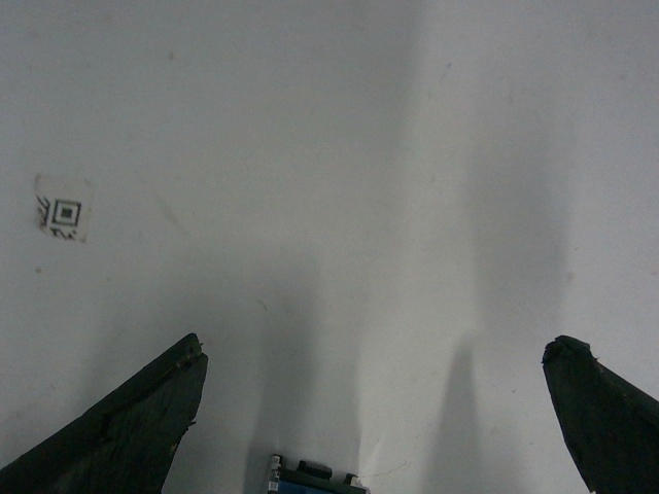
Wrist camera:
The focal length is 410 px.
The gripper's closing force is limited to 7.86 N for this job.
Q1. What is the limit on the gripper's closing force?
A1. 7.86 N

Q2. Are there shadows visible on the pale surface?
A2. Yes, several soft shadows fall across the surface.

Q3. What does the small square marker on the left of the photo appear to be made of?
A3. Paper or thin adhesive film

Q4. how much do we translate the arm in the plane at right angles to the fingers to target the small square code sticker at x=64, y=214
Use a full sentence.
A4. Getting the TCP in line with the small square code sticker at x=64, y=214 takes 93 mm left and 18 mm up.

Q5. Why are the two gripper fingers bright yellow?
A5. They are not yellow; they are dark, nearly black.

